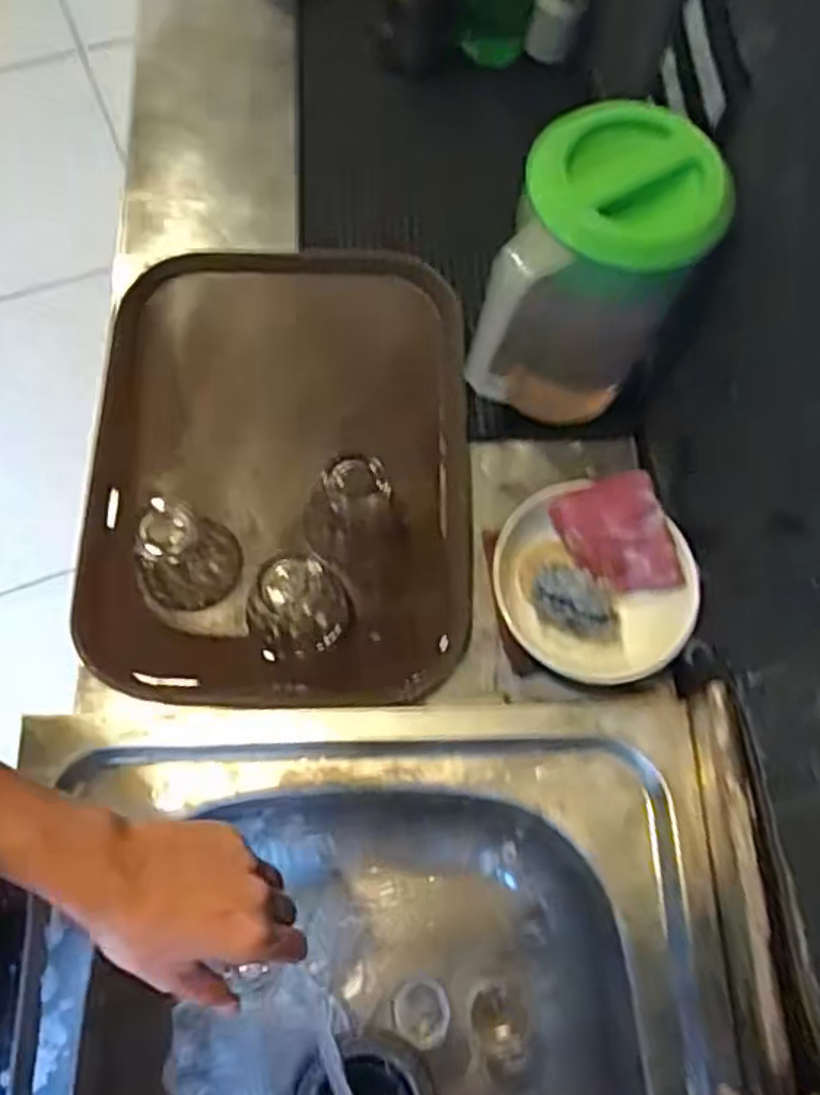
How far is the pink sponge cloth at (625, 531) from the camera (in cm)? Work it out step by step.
Endpoints: (615, 473), (657, 592)
Actual size ≈ 9.4 cm
Apparent size = √((657 − 615)² + (592 − 473)²) = 126 px
Focal length ≈ 820 px
Depth = focal length × actual size ÷ apparent size = 820 × 9.4 ÷ 126 = 61.2 cm
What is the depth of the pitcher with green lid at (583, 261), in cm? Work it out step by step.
Endpoints: (665, 107), (528, 418)
Actual size ≈ 25.0 cm
Apparent size = √((665 − 528)² + (418 − 107)²) = 340 px
Depth = focal length × actual size ÷ apparent size = 820 × 25.0 ÷ 340 = 60.3 cm
